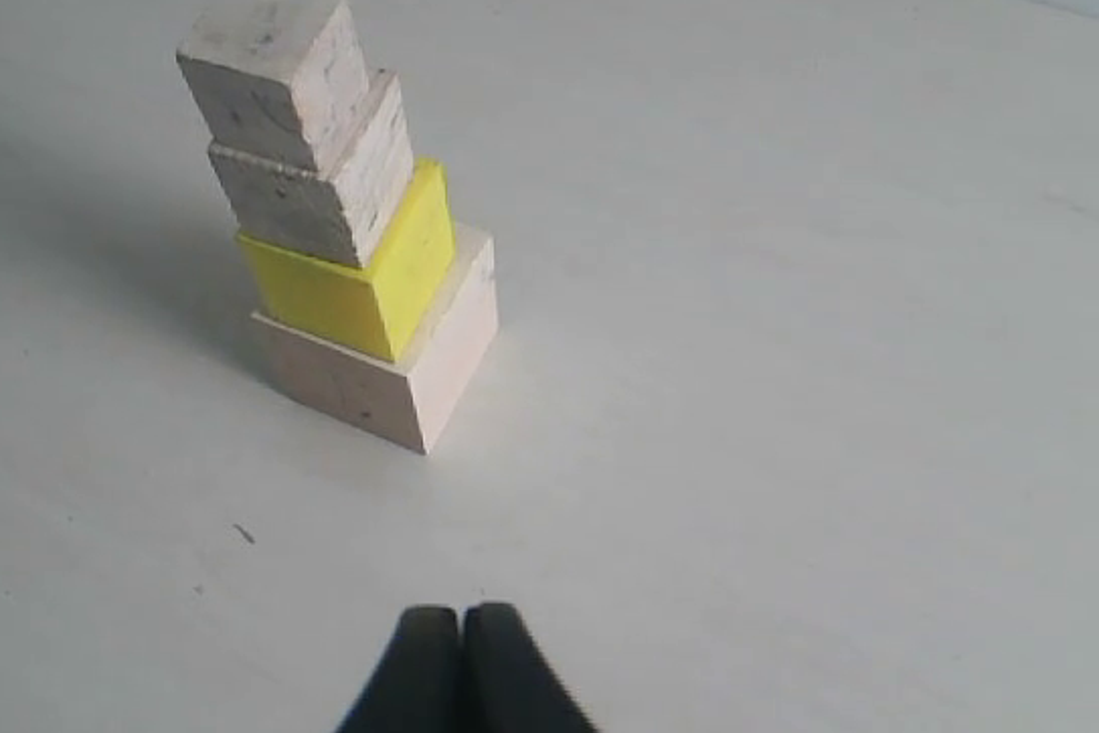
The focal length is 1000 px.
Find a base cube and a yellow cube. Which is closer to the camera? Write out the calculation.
Base cube: at (399, 401), depth ~ 43.6 cm
Yellow cube: at (367, 308), depth ~ 38.0 cm
Compare the depths: 38.0 < 43.6
Answer: yellow cube
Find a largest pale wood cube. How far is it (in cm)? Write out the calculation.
Position in the image: (274, 65)
Opposite edges: (185, 41), (366, 94)
Size in the image = sqrt((366 - 185)**2 + (94 - 41)**2) = 189 px
Actual size ~ 5.7 cm
Distance = focal length * actual size / size in the image = 1000 * 5.7 / 189 = 30.2 cm
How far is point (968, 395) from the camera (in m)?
0.46
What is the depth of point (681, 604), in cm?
43.2
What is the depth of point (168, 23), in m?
0.64
